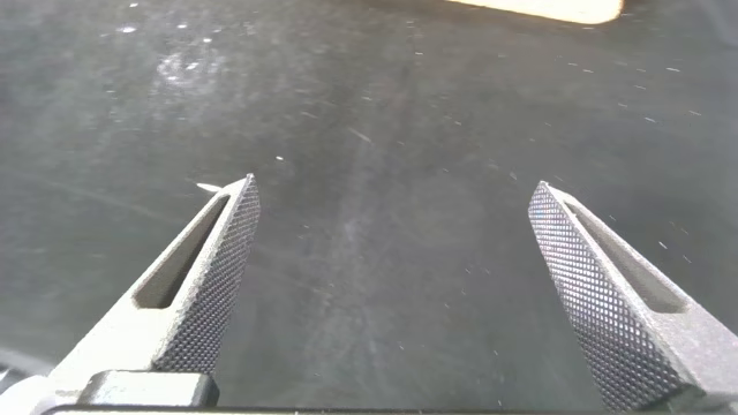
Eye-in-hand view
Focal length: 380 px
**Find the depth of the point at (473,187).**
Estimated at 35.0 centimeters.

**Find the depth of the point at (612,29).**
Estimated at 38.5 centimeters.

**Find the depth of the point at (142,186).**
Estimated at 37.5 centimeters.

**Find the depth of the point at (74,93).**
Estimated at 41.3 centimeters.

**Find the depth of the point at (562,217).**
Estimated at 11.6 centimeters.

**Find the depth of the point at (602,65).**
Estimated at 37.5 centimeters.

